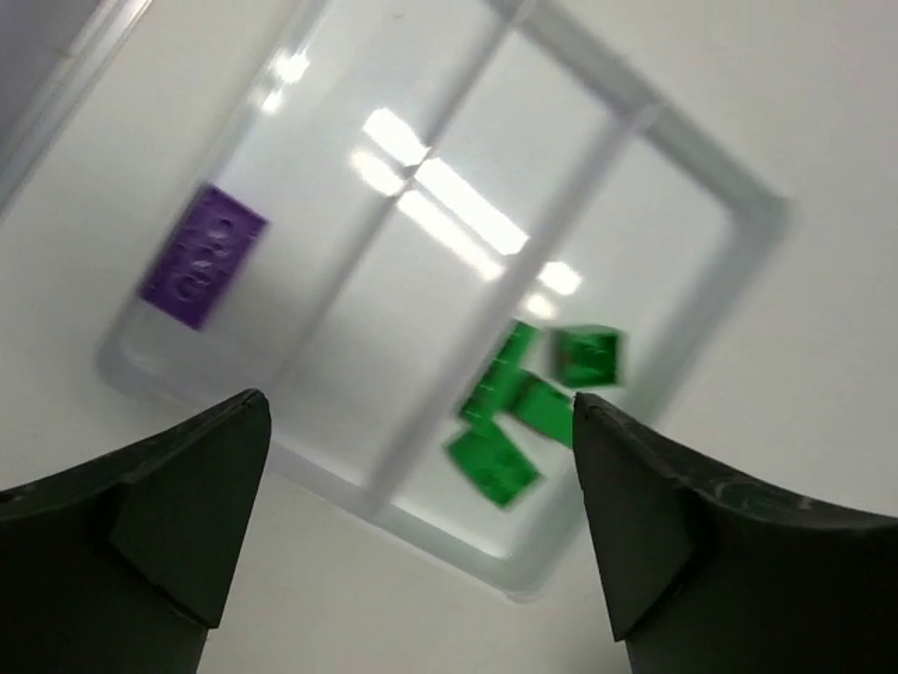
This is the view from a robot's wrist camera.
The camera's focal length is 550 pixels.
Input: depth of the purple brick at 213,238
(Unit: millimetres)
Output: 257
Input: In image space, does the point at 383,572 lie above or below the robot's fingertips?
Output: below
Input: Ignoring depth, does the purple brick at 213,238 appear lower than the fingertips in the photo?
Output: no
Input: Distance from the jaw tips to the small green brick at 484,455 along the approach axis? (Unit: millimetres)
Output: 66
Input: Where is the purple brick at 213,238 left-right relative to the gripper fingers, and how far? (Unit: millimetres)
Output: left by 101
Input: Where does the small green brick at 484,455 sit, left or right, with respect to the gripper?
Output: right
